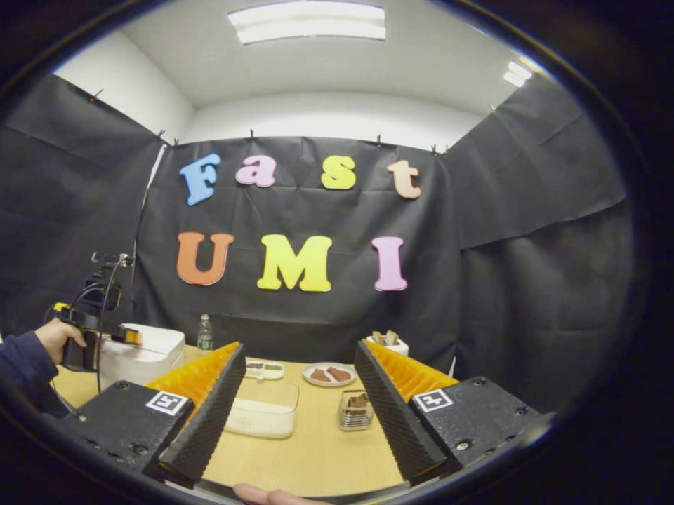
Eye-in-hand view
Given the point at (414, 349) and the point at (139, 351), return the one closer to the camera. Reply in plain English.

Between the point at (414, 349) and the point at (139, 351), the one that comes first in depth is the point at (139, 351).

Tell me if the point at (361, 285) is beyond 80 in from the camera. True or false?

false

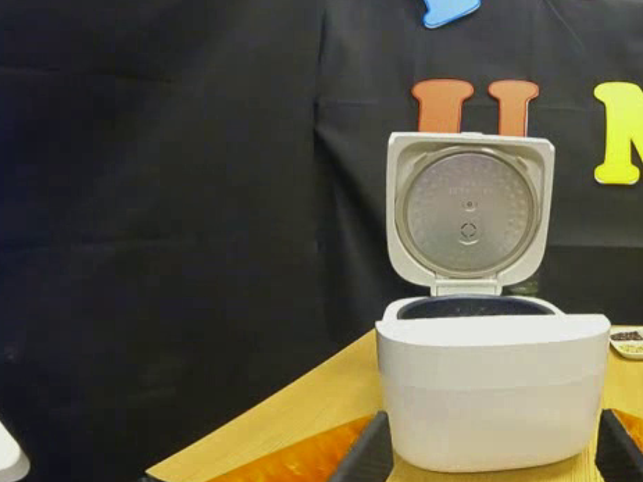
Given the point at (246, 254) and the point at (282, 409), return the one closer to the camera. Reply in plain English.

Between the point at (246, 254) and the point at (282, 409), the one that comes first in depth is the point at (282, 409).

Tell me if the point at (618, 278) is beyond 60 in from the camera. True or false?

false

